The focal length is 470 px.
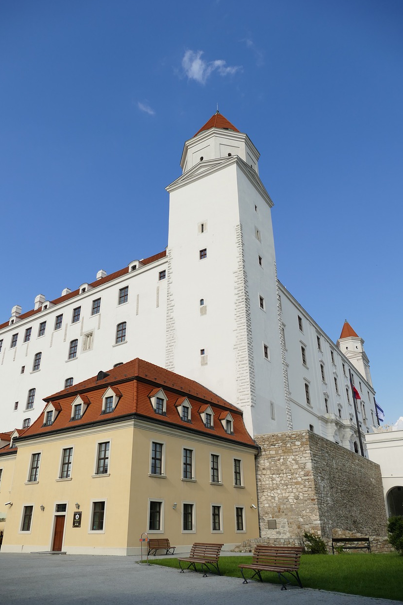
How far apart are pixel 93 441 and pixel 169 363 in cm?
1270

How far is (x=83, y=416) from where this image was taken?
23216mm

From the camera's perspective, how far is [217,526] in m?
23.5

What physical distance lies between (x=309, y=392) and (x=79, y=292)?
2438cm

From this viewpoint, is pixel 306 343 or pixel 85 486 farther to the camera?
pixel 306 343

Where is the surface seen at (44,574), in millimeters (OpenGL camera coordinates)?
(-4196, -7271, -12423)

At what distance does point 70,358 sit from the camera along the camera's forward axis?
138ft

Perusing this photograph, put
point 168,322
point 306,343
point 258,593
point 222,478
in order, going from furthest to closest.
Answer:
1. point 306,343
2. point 168,322
3. point 222,478
4. point 258,593

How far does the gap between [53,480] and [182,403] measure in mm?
7242

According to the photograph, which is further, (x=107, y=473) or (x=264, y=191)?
(x=264, y=191)

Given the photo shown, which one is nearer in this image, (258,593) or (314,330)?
(258,593)

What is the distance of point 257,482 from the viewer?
89.1ft

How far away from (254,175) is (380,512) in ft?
92.9

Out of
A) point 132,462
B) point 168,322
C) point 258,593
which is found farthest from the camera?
point 168,322

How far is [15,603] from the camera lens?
8714 mm

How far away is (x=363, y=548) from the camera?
20.6 m

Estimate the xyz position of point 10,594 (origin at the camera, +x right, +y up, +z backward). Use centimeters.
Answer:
(-392, -599, -953)

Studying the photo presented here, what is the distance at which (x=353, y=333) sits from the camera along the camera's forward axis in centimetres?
7642

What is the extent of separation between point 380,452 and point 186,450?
2379cm

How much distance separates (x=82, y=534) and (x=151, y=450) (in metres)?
4.51

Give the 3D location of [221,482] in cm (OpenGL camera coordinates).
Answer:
(104, -943, -2452)

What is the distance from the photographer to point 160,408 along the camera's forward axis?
22899 mm

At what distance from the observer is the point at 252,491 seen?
2646cm
